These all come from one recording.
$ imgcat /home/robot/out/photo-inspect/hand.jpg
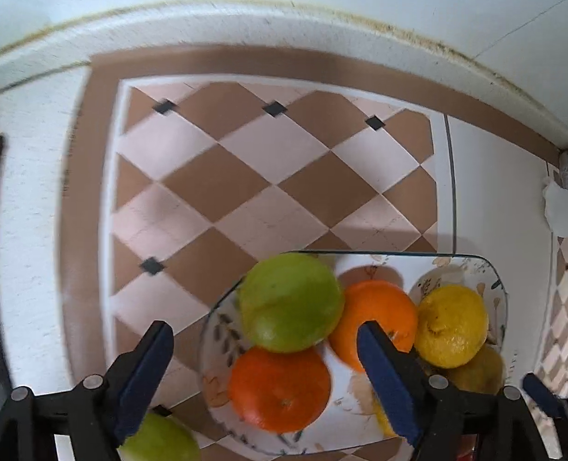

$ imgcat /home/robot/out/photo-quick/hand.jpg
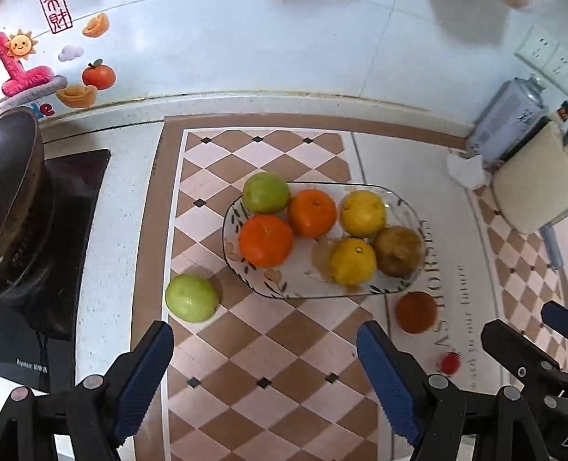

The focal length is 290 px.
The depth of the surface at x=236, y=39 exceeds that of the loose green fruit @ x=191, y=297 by 5.7 centimeters.
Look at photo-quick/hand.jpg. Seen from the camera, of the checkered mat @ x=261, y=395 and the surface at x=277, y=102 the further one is the surface at x=277, y=102.
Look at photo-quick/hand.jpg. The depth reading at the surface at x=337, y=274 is 32.0 centimeters.
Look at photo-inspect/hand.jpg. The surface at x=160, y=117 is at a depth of 18.4 centimeters.
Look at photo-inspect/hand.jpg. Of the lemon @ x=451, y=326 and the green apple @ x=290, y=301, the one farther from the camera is the lemon.
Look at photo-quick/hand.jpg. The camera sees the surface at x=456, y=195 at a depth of 44.8 centimeters.
